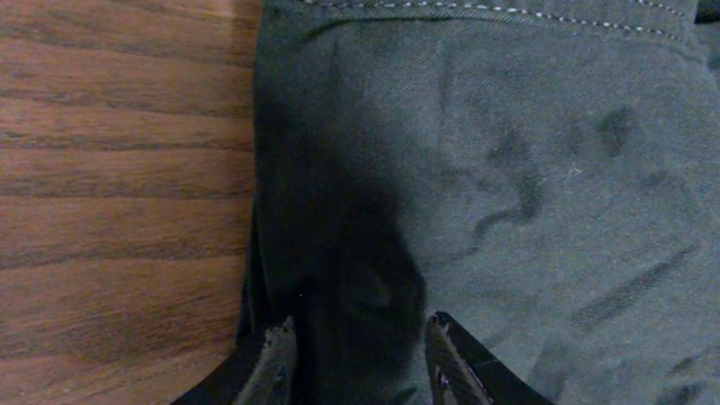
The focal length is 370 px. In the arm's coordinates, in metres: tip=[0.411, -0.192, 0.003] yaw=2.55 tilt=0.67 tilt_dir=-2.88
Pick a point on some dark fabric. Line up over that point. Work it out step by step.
Dark fabric: at (488, 142)
Spot straight below the gripper: (351, 327)
Error right in the image ≈ 0.054 m
Error up in the image ≈ 0.056 m
Image right, in the arm's axes = (cos(yaw), sin(yaw)) = (cos(2.55), sin(2.55)) = (-0.830, 0.558)
Image up, in the arm's axes = (-sin(yaw), cos(yaw)) = (-0.558, -0.830)
Move = error right × image right + error up × image up = 0.054 × (-0.830, 0.558) + 0.056 × (-0.558, -0.830) = (-0.076, -0.016) m
Target = tip + move = (0.411, -0.192) + (-0.076, -0.016) = (0.335, -0.208) m
Length of the move = √((-0.076)² + (-0.016)²) = 0.078 m
Lined up before moving (within 0.02 m)? 0.078 ≥ 0.02, so no
